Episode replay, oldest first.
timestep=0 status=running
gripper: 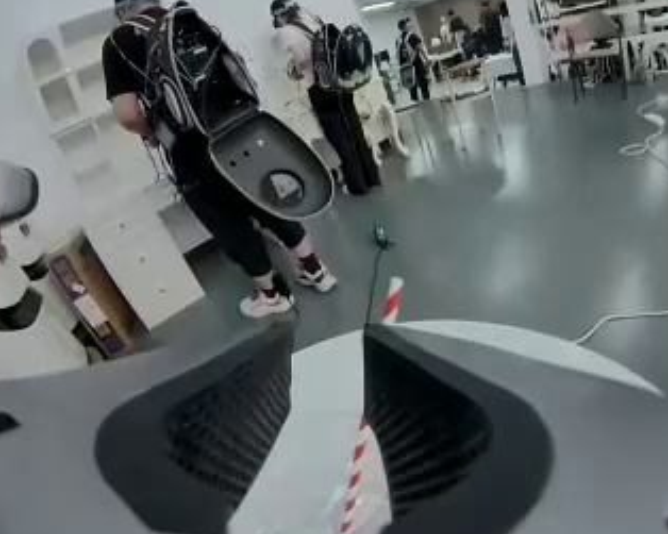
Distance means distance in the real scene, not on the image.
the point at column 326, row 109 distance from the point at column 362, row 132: 0.34 m
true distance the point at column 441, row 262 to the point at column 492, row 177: 0.89 m
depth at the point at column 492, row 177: 1.95 m
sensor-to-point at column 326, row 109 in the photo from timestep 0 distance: 2.07 m
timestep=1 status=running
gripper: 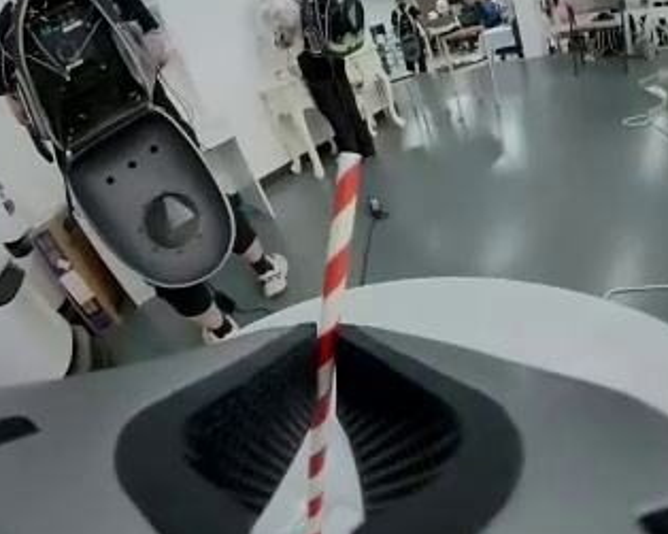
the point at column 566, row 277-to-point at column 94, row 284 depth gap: 0.62 m
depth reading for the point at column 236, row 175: 2.14 m
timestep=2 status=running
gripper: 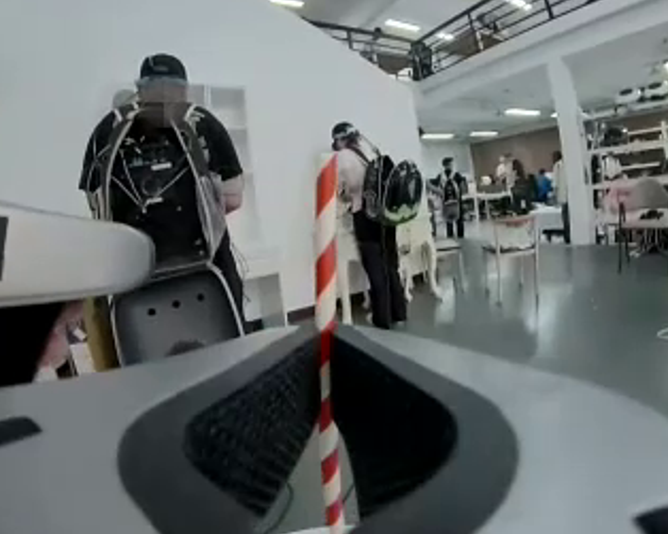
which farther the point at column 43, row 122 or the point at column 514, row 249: The point at column 514, row 249
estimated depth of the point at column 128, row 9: 1.64 m
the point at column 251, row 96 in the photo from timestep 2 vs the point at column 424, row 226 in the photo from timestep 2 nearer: The point at column 251, row 96 in the photo from timestep 2
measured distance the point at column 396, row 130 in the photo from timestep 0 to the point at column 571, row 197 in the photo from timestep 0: 1.64 m
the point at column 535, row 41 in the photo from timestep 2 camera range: 3.01 m
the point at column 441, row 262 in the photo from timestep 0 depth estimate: 1.52 m
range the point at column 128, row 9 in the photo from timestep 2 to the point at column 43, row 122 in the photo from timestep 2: 1.07 m
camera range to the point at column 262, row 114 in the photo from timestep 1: 2.27 m
